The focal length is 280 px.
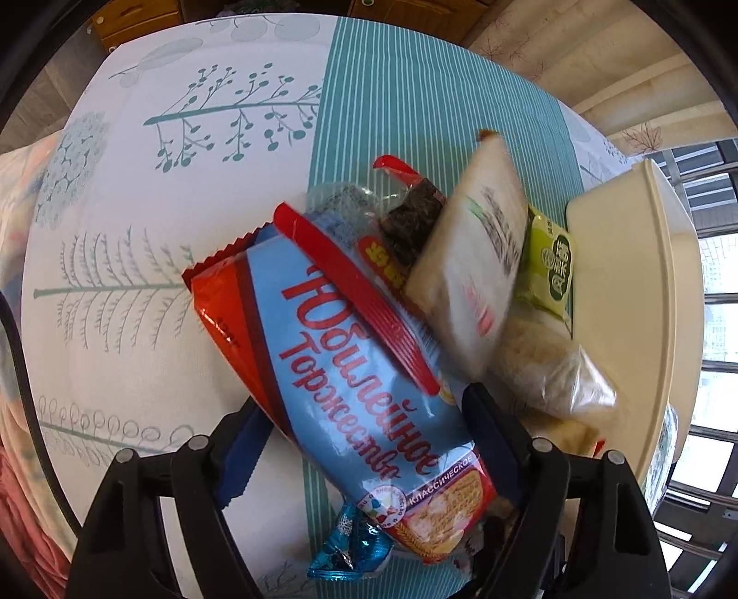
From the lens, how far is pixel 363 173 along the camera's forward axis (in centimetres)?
12.2

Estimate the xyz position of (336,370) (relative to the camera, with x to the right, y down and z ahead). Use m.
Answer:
(-0.008, 0.016, 0.076)

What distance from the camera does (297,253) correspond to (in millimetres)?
77

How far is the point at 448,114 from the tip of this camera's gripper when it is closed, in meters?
0.161

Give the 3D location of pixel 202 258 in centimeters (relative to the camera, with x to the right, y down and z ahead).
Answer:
(-7.0, -2.3, 10.5)

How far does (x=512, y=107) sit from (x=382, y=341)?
204mm

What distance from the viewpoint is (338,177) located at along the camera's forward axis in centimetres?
11.9

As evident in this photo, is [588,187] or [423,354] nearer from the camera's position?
[423,354]

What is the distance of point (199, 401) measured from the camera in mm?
104

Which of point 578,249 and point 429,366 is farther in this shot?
point 578,249

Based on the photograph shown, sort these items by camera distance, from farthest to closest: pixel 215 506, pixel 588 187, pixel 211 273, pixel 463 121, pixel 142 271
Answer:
pixel 588 187
pixel 463 121
pixel 142 271
pixel 211 273
pixel 215 506

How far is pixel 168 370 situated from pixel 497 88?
0.896 feet

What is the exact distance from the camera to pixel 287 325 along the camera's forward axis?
7.3 centimetres

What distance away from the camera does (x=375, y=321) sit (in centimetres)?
7.7

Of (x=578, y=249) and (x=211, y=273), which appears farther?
(x=578, y=249)

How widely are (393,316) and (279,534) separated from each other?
5.17 inches

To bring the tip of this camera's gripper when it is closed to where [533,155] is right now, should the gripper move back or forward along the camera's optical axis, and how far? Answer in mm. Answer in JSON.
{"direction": "forward", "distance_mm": 22}

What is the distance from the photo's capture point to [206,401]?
0.343 ft

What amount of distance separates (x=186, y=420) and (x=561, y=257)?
0.207 meters

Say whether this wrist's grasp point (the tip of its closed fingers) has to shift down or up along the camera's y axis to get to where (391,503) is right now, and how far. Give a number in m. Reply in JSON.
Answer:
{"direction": "down", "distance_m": 0.029}

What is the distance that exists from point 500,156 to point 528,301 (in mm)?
72

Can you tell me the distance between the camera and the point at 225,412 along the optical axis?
0.107m

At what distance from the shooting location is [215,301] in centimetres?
6.9

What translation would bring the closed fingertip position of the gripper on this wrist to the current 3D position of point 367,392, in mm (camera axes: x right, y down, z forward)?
(0, -12, -52)

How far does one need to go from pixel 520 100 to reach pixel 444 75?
0.237 ft

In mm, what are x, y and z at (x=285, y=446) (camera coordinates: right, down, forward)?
(-36, 59, 113)

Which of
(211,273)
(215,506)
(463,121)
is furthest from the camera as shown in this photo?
(463,121)
